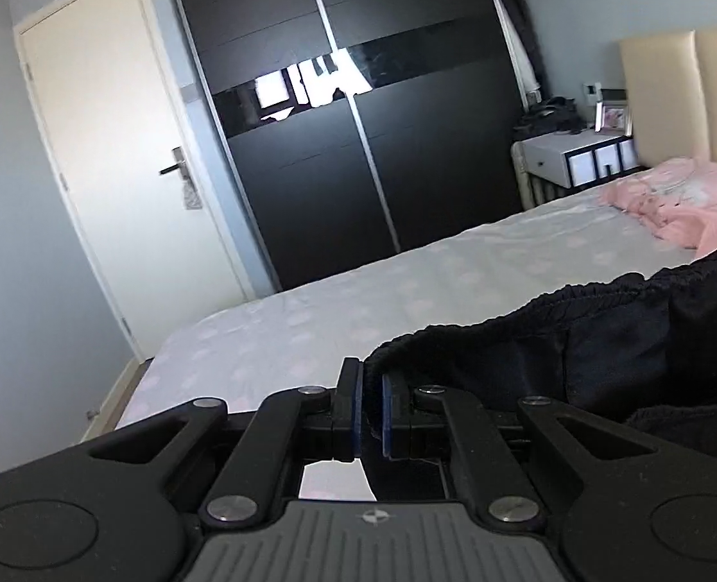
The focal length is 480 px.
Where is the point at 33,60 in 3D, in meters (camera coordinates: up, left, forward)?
(1.113, 1.680, 1.776)

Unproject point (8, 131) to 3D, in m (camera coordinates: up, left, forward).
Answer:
(0.684, 1.631, 1.658)

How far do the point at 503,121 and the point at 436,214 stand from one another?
1.904ft

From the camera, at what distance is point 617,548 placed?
0.048m

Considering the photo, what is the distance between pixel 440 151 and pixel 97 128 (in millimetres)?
1698

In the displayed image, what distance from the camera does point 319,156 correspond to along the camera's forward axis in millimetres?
2189

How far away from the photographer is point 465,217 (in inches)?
91.52

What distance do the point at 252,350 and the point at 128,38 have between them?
5.472 feet

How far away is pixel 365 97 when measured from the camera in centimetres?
209.2

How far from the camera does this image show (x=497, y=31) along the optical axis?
200.5 centimetres

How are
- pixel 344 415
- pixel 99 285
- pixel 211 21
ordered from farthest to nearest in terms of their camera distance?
pixel 99 285, pixel 211 21, pixel 344 415

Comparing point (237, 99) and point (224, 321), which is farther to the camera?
point (237, 99)

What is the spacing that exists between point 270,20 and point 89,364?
1809 millimetres

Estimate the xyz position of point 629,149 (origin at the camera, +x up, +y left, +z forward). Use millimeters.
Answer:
(525, -1036, 1546)

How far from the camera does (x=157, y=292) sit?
2288mm

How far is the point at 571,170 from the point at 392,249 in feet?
3.336

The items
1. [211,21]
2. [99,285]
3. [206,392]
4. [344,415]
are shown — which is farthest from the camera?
[99,285]

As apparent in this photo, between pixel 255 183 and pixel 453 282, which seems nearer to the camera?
pixel 453 282

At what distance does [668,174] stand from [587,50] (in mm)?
862

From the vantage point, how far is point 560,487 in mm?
70

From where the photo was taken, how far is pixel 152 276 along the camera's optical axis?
2.258 metres

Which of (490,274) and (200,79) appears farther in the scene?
(200,79)

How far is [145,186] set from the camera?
209.9 centimetres
